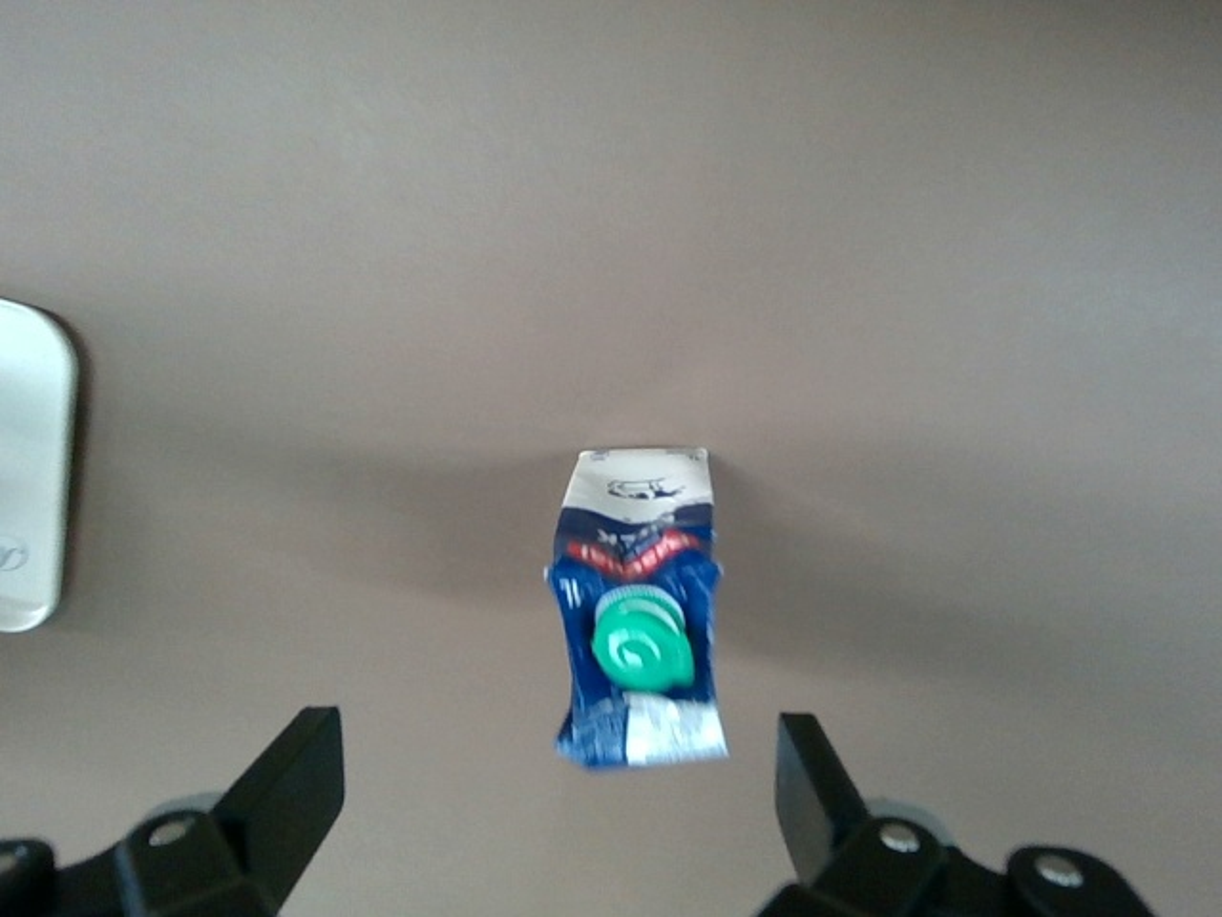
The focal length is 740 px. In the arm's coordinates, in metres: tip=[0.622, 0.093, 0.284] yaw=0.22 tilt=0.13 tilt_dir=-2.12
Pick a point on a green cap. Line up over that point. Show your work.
Green cap: at (642, 650)
Going straight down, the gripper lands at: (612, 553)
Offset right in the image ≈ 0.013 m
Offset up in the image ≈ -0.022 m
Image right, in the arm's axes = (cos(yaw), sin(yaw)) = (cos(0.22), sin(0.22)) = (0.976, 0.218)
Image up, in the arm's axes = (-sin(yaw), cos(yaw)) = (-0.218, 0.976)
Move = offset right × image right + offset up × image up = 0.013 × (0.976, 0.218) + (-0.022) × (-0.218, 0.976) = (0.017, -0.019) m
New position = tip + move = (0.622, 0.093) + (0.017, -0.019) = (0.639, 0.074) m
Distance to move = √(0.017² + (-0.019)²) = 0.025 m
Lined up already (within 0.02 m)? 0.025 ≥ 0.02, so no
